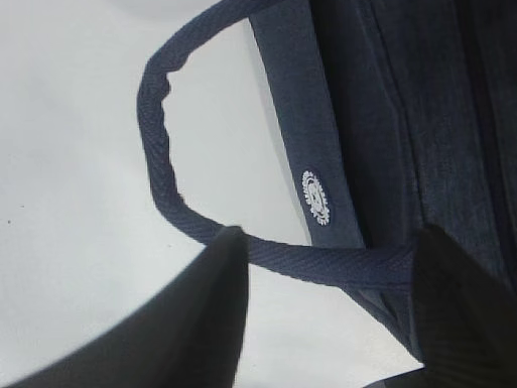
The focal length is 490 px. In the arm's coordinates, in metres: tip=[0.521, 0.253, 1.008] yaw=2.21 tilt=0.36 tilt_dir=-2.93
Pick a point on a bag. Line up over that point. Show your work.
Bag: at (413, 24)
Where the gripper would land: (274, 165)
Gap right in the image ≈ 0.032 m
Gap up in the image ≈ 0.068 m
Image right, in the arm's axes = (cos(yaw), sin(yaw)) = (cos(2.21), sin(2.21)) = (-0.597, 0.803)
Image up, in the arm's axes = (-sin(yaw), cos(yaw)) = (-0.803, -0.597)
Move = gap right × image right + gap up × image up = 0.032 × (-0.597, 0.803) + 0.068 × (-0.803, -0.597) = (-0.074, -0.015) m
Goal = tip + move = (0.521, 0.253) + (-0.074, -0.015) = (0.447, 0.238) m
Distance to move = √((-0.074)² + (-0.015)²) = 0.076 m
Already lined up (within 0.02 m)? 0.076 ≥ 0.02, so no
